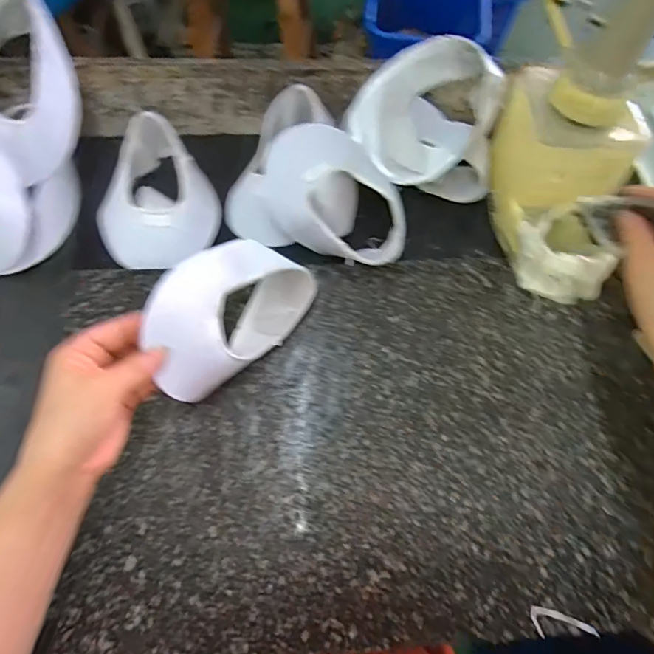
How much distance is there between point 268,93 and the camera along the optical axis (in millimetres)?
499

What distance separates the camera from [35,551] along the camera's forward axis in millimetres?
293

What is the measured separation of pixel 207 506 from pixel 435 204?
0.397m

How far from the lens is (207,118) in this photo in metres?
0.529

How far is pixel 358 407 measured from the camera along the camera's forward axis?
1.390ft

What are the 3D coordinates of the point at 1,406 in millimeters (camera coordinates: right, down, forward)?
(-312, 76, 428)

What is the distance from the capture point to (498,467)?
0.406m

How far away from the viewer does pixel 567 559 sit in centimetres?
38.0

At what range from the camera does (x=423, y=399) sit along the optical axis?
0.428 metres

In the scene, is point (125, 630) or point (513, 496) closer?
point (125, 630)

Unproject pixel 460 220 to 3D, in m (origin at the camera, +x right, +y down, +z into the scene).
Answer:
(0.157, -0.125, 0.525)

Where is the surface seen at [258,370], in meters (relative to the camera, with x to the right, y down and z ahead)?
(-0.066, 0.042, 0.431)

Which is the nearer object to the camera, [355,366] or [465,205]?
[355,366]

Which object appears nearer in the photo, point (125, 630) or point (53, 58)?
point (125, 630)

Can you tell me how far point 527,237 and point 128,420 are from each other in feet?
1.335

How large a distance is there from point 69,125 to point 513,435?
53.8 centimetres

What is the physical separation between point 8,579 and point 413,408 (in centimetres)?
32.7

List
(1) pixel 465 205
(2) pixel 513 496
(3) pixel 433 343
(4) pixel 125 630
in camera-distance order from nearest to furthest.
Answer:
(4) pixel 125 630
(2) pixel 513 496
(3) pixel 433 343
(1) pixel 465 205

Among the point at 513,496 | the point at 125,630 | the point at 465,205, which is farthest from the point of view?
the point at 465,205

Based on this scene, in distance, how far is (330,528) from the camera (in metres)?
0.385

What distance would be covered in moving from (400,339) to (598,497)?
0.224m

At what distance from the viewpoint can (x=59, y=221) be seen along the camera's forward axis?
0.475 metres

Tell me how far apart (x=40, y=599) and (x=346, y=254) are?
37.1cm
